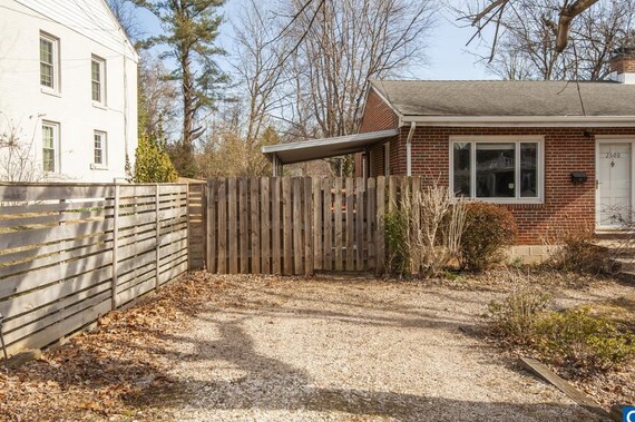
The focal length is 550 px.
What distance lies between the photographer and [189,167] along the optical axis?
26.2 m

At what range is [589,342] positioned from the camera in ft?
16.1

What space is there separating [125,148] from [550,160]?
49.8ft

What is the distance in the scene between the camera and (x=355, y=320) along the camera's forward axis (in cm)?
666

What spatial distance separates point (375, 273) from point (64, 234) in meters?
5.66

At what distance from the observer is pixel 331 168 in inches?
1185

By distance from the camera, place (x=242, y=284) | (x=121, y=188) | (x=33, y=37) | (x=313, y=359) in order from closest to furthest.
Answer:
1. (x=313, y=359)
2. (x=121, y=188)
3. (x=242, y=284)
4. (x=33, y=37)

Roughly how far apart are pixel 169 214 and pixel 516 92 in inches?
361

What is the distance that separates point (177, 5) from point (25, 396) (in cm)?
1269

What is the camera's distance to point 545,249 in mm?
11340

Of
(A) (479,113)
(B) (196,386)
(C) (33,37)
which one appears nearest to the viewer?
(B) (196,386)

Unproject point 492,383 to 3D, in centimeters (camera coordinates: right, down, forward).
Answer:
(141, 139, 443)

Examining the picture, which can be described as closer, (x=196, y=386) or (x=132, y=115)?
(x=196, y=386)

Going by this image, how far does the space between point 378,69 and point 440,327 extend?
20188 mm

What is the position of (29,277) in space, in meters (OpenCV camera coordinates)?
(-2.47, 0.57, 4.80)

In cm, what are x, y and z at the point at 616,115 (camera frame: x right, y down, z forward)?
(623, -200, 1129)

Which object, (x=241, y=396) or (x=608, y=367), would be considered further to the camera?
(x=608, y=367)

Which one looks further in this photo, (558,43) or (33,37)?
(33,37)

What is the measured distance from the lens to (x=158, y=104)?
27.6 m

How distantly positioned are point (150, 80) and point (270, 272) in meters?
19.5

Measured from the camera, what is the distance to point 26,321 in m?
4.71

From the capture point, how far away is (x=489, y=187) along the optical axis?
1181 centimetres

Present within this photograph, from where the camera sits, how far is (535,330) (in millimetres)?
5582
